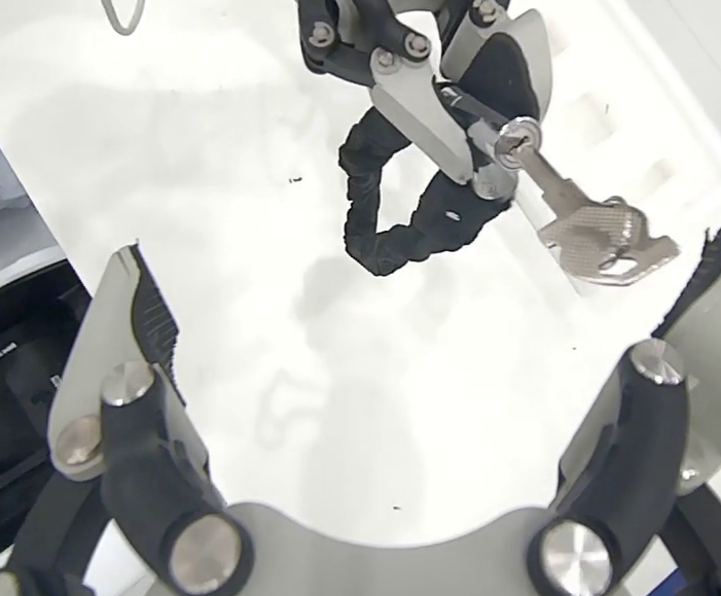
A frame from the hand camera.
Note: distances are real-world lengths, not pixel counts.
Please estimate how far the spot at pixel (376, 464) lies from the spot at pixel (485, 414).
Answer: 11.1cm.
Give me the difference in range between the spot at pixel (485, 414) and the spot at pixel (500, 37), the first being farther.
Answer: 33.0cm.
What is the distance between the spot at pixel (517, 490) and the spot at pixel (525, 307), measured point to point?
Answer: 17.3cm.
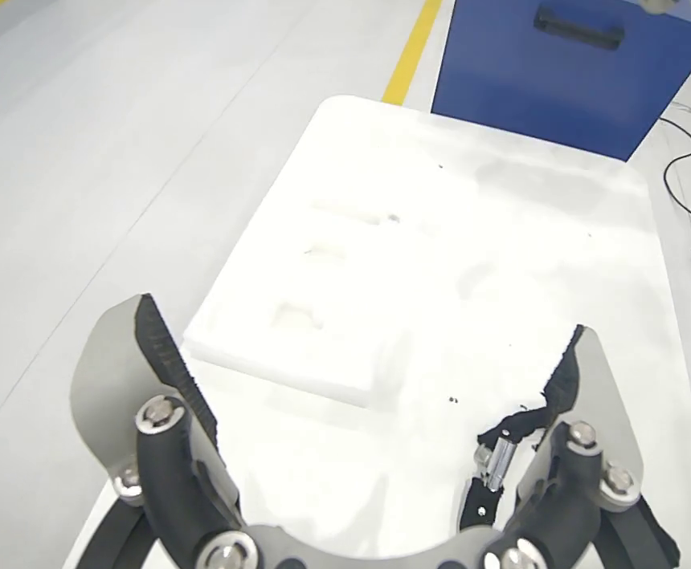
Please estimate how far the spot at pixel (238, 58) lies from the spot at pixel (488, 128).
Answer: 169.6cm.
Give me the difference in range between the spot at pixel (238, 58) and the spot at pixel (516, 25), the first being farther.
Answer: 133.0cm.
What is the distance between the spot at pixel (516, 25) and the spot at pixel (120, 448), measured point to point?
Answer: 79.7cm.
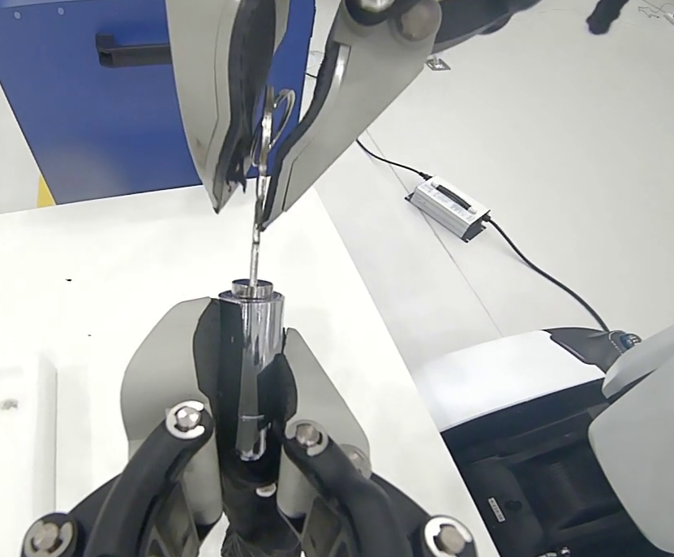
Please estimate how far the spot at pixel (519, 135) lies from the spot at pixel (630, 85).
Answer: 121.6cm.
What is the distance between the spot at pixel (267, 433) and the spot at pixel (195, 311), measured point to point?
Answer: 4.0cm.
